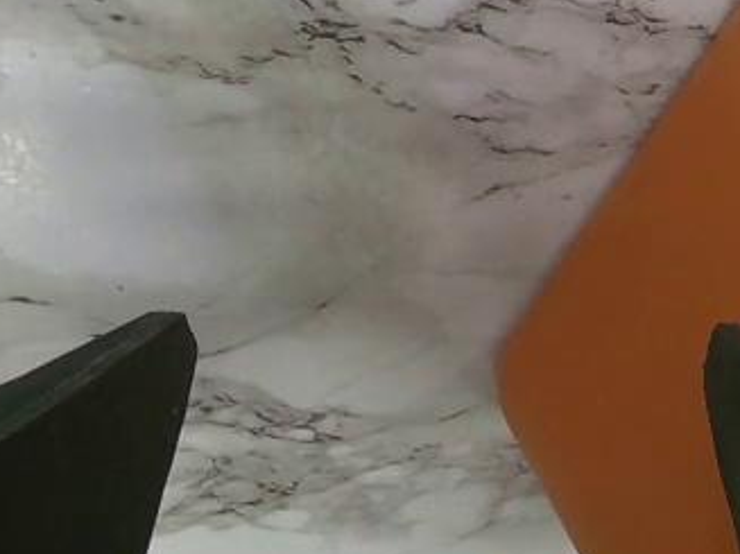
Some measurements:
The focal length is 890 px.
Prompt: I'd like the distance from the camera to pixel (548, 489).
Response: 21.4 centimetres

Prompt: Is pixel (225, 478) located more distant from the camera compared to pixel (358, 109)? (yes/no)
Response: yes

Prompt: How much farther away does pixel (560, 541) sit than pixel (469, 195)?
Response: 5.7 centimetres

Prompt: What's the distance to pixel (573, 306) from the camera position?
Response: 22.7 centimetres

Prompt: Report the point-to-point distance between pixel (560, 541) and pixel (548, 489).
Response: 8.3 centimetres

